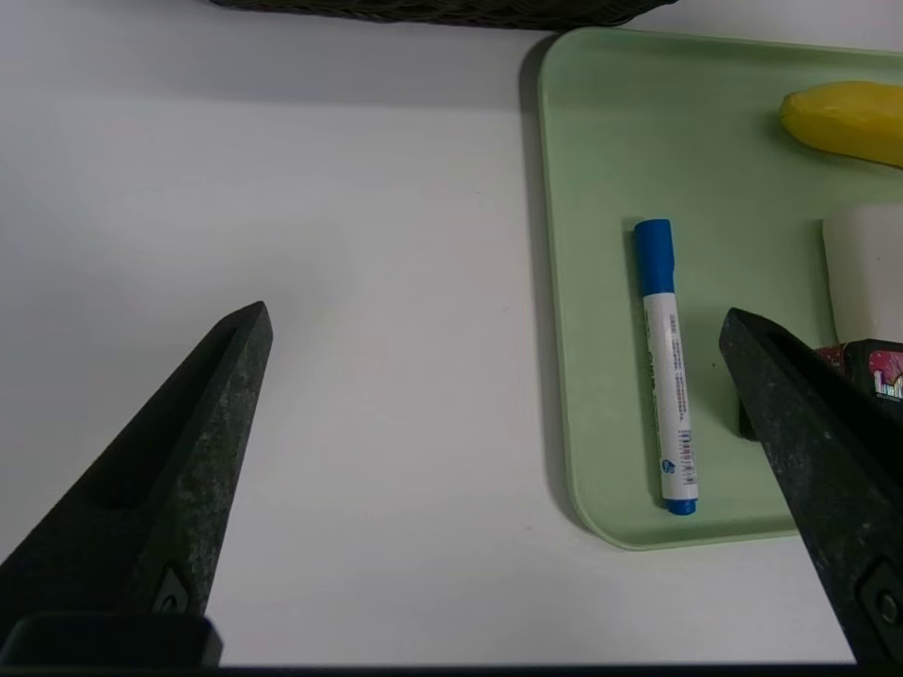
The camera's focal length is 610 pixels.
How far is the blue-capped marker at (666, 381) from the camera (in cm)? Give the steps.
Real size ~ 14.4 cm
Opposite edges: (650, 220), (681, 515)
Apparent size = sqrt((681 - 650)**2 + (515 - 220)**2) = 297 px
Distance from the camera = focal length * real size / apparent size = 610 * 14.4 / 297 = 29.6 cm
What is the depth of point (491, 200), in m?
0.308
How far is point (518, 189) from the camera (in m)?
0.312
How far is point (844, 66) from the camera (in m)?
0.358
